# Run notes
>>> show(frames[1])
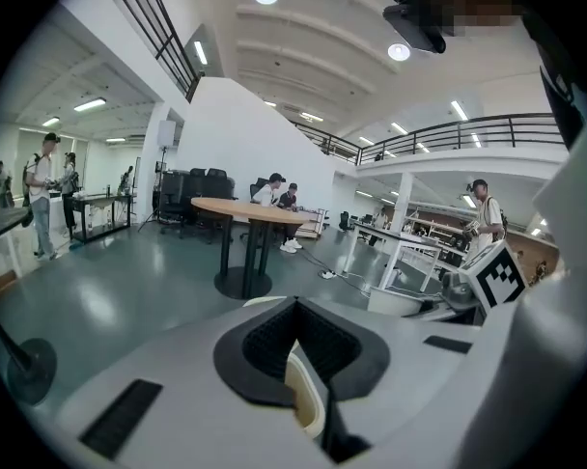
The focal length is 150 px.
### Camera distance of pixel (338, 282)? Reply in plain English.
Roughly 172 cm.

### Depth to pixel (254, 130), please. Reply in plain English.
276 cm from the camera.

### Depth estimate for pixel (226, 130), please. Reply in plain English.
That's 261 cm.

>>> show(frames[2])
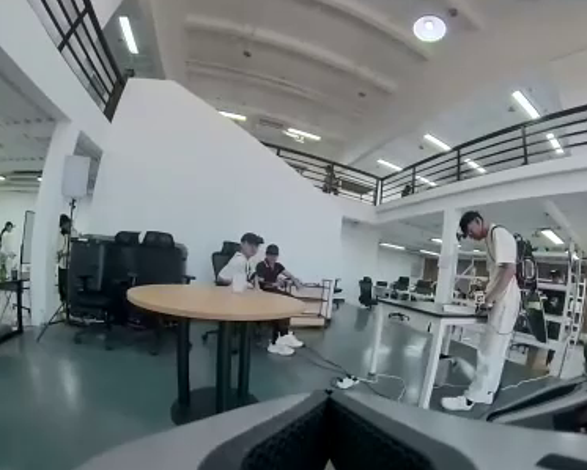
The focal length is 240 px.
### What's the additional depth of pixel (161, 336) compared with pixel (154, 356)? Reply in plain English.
Looks like 53 cm.

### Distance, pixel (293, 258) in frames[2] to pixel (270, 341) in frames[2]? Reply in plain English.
About 141 cm apart.

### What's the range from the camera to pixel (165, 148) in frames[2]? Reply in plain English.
It's roughly 330 cm from the lens.

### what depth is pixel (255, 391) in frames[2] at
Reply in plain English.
147 cm from the camera.

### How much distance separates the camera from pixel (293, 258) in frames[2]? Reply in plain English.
It's 365 cm away.

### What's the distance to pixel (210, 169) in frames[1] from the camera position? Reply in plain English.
The camera is 210 cm from pixel (210, 169) in frames[1].

